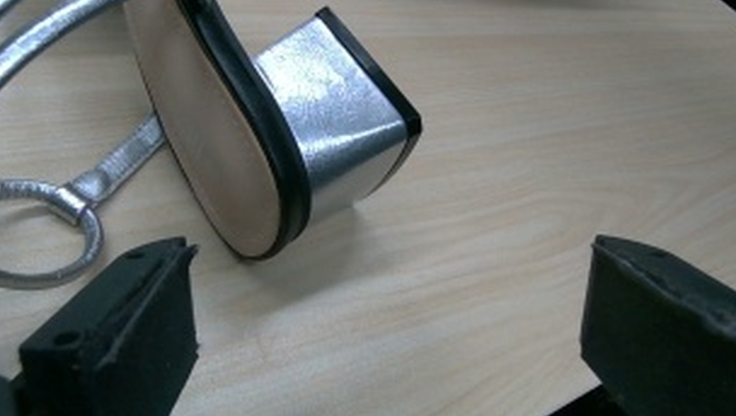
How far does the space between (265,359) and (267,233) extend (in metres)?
0.036

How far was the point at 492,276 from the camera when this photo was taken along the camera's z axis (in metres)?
0.195

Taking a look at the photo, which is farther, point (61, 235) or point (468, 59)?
point (468, 59)

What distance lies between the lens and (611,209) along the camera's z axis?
0.246 metres

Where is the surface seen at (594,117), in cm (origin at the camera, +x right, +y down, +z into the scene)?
(12.4, -5.0, 29.4)

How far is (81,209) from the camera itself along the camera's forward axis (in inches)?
5.90

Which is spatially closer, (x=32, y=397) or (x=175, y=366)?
(x=32, y=397)

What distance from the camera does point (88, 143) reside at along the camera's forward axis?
169mm

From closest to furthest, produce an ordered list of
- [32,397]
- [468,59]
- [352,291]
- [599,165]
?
[32,397] < [352,291] < [599,165] < [468,59]

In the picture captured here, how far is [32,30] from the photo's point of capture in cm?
9.5

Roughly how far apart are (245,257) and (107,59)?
9.9cm

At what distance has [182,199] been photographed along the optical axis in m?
0.169

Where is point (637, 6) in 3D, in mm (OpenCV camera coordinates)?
(213, -160, 428)

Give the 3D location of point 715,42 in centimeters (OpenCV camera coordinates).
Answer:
(27.8, -13.2, 43.3)

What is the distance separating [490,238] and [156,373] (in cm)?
15.3

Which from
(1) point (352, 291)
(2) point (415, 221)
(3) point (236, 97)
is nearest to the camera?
(3) point (236, 97)

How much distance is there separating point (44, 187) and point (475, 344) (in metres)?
0.142

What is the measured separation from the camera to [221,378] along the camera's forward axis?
0.138 meters

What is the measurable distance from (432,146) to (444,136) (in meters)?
0.011

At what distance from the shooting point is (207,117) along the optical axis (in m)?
0.144

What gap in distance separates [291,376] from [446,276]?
69 millimetres

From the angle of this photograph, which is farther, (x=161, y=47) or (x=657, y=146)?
(x=657, y=146)

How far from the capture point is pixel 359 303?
0.168m
